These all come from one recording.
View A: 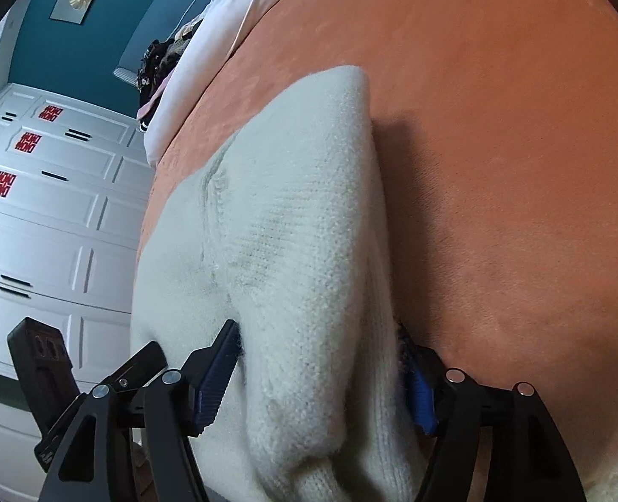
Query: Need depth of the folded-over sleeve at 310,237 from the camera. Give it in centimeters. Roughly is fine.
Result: 9 centimeters
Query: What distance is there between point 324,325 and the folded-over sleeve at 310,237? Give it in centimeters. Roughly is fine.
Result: 3 centimeters
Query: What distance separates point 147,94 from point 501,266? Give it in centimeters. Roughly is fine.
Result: 148 centimeters
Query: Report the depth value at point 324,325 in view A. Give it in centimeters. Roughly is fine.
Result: 8 centimeters
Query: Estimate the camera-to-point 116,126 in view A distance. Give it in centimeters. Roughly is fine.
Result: 147 centimeters
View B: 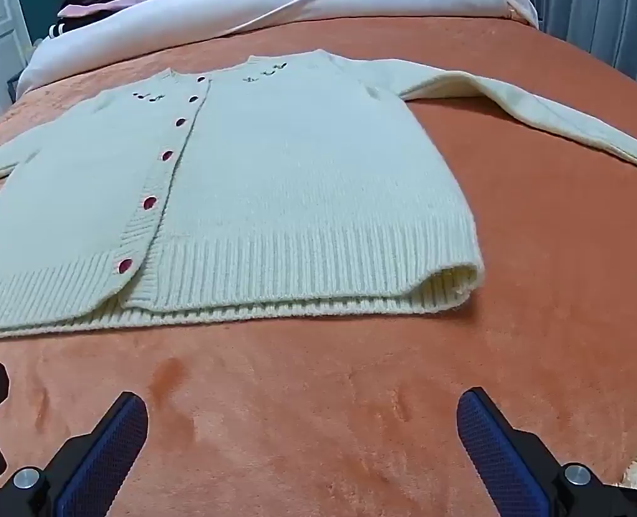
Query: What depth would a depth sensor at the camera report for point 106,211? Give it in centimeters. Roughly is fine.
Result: 30 centimeters
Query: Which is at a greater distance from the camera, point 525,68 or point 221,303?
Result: point 525,68
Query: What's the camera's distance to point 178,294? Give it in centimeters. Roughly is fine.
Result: 22 centimeters
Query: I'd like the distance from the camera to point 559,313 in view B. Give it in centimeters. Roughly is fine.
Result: 20 centimeters
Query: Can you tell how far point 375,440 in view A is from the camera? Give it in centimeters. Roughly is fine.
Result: 7 centimeters
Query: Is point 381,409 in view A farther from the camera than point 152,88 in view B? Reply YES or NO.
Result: NO
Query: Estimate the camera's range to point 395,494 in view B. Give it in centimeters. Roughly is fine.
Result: 15 centimeters
